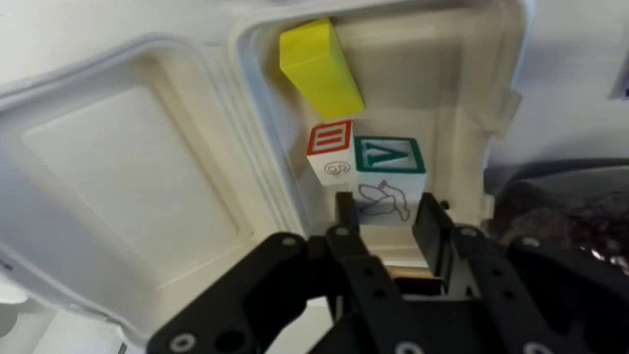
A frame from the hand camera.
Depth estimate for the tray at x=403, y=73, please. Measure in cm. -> 21.8cm
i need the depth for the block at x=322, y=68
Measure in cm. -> 19.3cm
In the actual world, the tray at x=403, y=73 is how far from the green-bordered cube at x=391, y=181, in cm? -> 9.0cm
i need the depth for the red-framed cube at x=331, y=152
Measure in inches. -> 9.0in
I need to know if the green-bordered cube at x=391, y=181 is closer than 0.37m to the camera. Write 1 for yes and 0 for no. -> 1
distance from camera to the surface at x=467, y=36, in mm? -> 196mm
